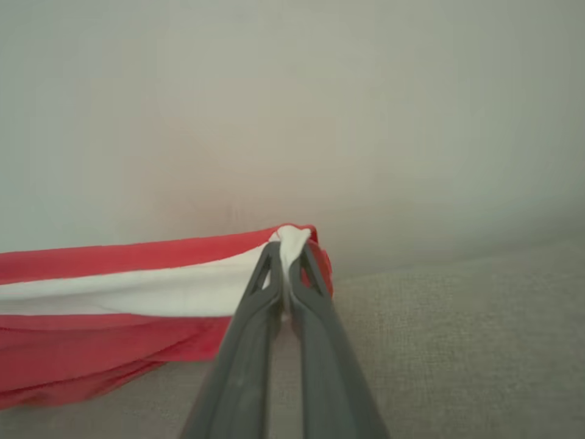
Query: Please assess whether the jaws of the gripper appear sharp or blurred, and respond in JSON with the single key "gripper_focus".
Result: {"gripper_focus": "blurred"}
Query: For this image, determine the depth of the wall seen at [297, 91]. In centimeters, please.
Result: roughly 29.1 cm
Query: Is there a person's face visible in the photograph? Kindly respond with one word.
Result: No
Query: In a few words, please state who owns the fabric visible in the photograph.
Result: The photograph cannot show ownership.
